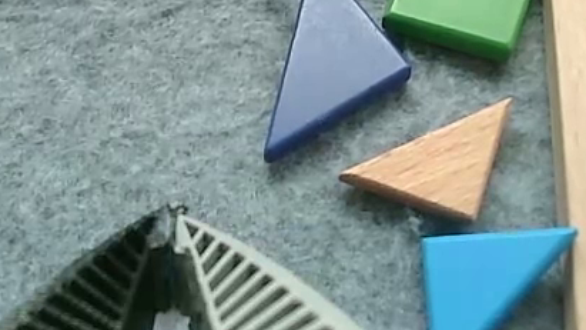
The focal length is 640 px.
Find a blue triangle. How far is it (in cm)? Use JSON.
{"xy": [344, 63], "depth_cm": 17.5}
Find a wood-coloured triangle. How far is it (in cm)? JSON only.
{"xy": [435, 173], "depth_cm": 15.9}
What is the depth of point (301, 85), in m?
0.17
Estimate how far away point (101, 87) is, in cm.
19.8
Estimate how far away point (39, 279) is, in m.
0.18
